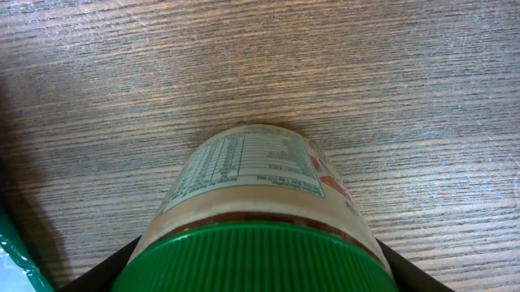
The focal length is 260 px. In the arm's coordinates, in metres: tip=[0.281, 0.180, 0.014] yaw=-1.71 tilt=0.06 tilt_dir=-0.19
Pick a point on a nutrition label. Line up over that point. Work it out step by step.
Nutrition label: at (252, 158)
Where the gripper would land: (257, 200)
Error right in the image ≈ -0.002 m
Error up in the image ≈ 0.036 m
Image right, in the arm's axes = (cos(yaw), sin(yaw)) = (cos(-1.71), sin(-1.71)) = (-0.139, -0.990)
Image up, in the arm's axes = (-sin(yaw), cos(yaw)) = (0.990, -0.139)
Move = error right · image right + error up · image up = -0.002 · (-0.139, -0.990) + 0.036 · (0.990, -0.139) = (0.036, -0.003) m
New position = tip + move = (0.281, 0.180) + (0.036, -0.003) = (0.317, 0.177) m
Distance to move = √(0.036² + (-0.003)²) = 0.036 m
Lined up before moving (within 0.02 m)? 0.036 ≥ 0.02, so no
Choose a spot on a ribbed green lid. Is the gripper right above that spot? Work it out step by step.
Ribbed green lid: at (266, 256)
Where the gripper would land: (257, 200)
Error right in the image ≈ 0.002 m
Error up in the image ≈ 0.032 m, after correcting for the viewing angle (in raw pixels, the point is below the landing spot)
Image right, in the arm's axes = (cos(yaw), sin(yaw)) = (cos(-1.71), sin(-1.71)) = (-0.139, -0.990)
Image up, in the arm's axes = (-sin(yaw), cos(yaw)) = (0.990, -0.139)
Move = error right · image right + error up · image up = 0.002 · (-0.139, -0.990) + 0.032 · (0.990, -0.139) = (0.031, -0.006) m
New position = tip + move = (0.281, 0.180) + (0.031, -0.006) = (0.312, 0.174) m
Distance to move = √(0.031² + (-0.006)²) = 0.032 m
Lined up (within 0.02 m)? 0.032 ≥ 0.02, so no
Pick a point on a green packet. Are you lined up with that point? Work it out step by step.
Green packet: at (22, 279)
Where the gripper would land: (257, 200)
Error right in the image ≈ -0.113 m
Error up in the image ≈ -0.039 m
Image right, in the arm's axes = (cos(yaw), sin(yaw)) = (cos(-1.71), sin(-1.71)) = (-0.139, -0.990)
Image up, in the arm's axes = (-sin(yaw), cos(yaw)) = (0.990, -0.139)
Move = error right · image right + error up · image up = -0.113 · (-0.139, -0.990) + (-0.039) · (0.990, -0.139) = (-0.023, 0.117) m
New position = tip + move = (0.281, 0.180) + (-0.023, 0.117) = (0.258, 0.297) m
Distance to move = √((-0.023)² + 0.117²) = 0.119 m
Lined up (within 0.02 m)? 0.119 ≥ 0.02, so no
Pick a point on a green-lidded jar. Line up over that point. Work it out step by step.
Green-lidded jar: at (257, 228)
Where the gripper would land: (257, 200)
Error right in the image ≈ -0.001 m
Error up in the image ≈ 0.033 m, after correcting for the viewing angle (in raw pixels, the point is below the landing spot)
Image right, in the arm's axes = (cos(yaw), sin(yaw)) = (cos(-1.71), sin(-1.71)) = (-0.139, -0.990)
Image up, in the arm's axes = (-sin(yaw), cos(yaw)) = (0.990, -0.139)
Move = error right · image right + error up · image up = -0.001 · (-0.139, -0.990) + 0.033 · (0.990, -0.139) = (0.033, -0.004) m
New position = tip + move = (0.281, 0.180) + (0.033, -0.004) = (0.314, 0.176) m
Distance to move = √(0.033² + (-0.004)²) = 0.033 m
Lined up before moving (within 0.02 m)? 0.033 ≥ 0.02, so no
